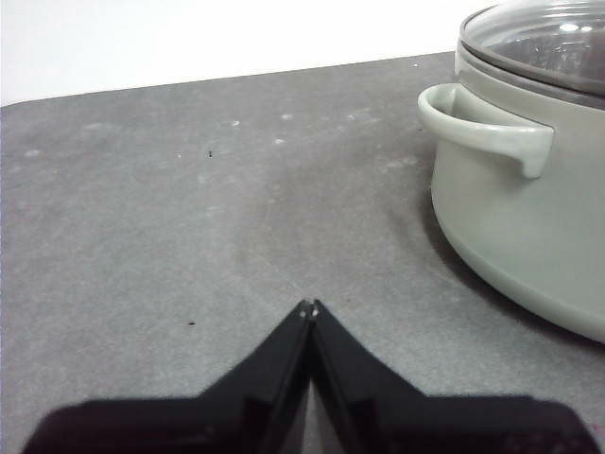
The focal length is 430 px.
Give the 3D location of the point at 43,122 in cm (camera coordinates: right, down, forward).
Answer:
(-36.1, -14.3, 58.7)

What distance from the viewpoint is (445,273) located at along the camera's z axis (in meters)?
0.289

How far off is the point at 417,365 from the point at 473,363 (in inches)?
1.17

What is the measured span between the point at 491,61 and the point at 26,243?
0.362m

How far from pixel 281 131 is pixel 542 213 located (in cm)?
35.2

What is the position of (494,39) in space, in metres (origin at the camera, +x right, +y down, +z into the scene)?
(0.127, -0.129, 0.296)

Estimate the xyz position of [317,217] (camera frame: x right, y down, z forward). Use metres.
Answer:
(0.006, -0.009, 0.355)

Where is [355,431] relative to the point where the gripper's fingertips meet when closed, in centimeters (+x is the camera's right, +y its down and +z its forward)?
(0.7, 0.6, -6.4)

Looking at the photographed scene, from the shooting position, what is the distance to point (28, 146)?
520mm

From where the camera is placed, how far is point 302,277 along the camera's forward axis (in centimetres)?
29.7

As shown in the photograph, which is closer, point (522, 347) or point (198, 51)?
point (522, 347)

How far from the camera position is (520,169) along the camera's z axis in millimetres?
199

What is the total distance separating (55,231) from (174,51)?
0.412 meters

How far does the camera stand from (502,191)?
21.5 cm

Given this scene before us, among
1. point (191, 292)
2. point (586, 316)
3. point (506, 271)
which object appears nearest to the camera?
point (586, 316)

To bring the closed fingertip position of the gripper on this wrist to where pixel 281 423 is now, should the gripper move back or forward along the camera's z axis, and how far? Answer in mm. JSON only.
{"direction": "back", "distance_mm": 50}

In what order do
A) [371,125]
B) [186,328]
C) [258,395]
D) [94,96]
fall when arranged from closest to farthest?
1. [258,395]
2. [186,328]
3. [371,125]
4. [94,96]

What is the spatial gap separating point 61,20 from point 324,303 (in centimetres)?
61.3

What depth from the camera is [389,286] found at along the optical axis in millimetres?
284

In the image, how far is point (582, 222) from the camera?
0.617ft

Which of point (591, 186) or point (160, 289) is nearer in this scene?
point (591, 186)

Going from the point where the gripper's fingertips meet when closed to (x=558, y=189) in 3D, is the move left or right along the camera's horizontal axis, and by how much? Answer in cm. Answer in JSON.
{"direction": "right", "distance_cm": 11.0}

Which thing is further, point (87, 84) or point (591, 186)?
point (87, 84)

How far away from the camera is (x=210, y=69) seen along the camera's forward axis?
0.693 meters

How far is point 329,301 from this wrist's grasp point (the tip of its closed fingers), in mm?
146

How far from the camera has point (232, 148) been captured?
47.5 centimetres

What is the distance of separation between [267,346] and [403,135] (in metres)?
0.410
